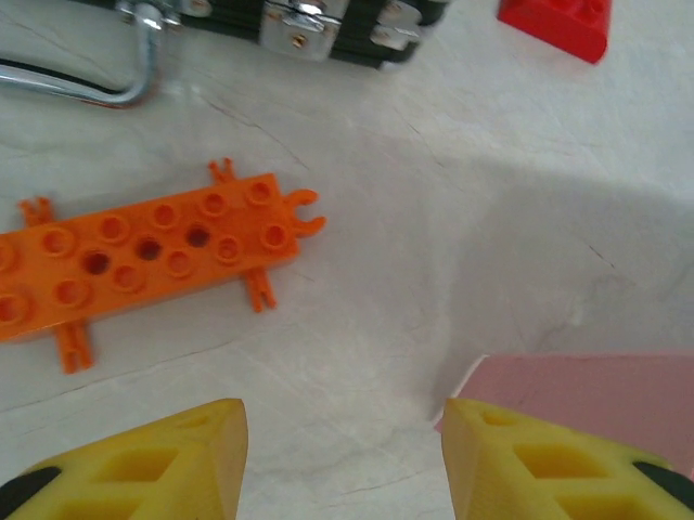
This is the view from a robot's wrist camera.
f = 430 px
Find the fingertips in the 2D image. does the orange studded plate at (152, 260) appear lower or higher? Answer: Higher
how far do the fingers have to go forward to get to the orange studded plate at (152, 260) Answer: Approx. 56 mm
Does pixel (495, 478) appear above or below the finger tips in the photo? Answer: Below
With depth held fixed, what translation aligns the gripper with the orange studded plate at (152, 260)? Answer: Left by 62 mm, then up by 12 mm
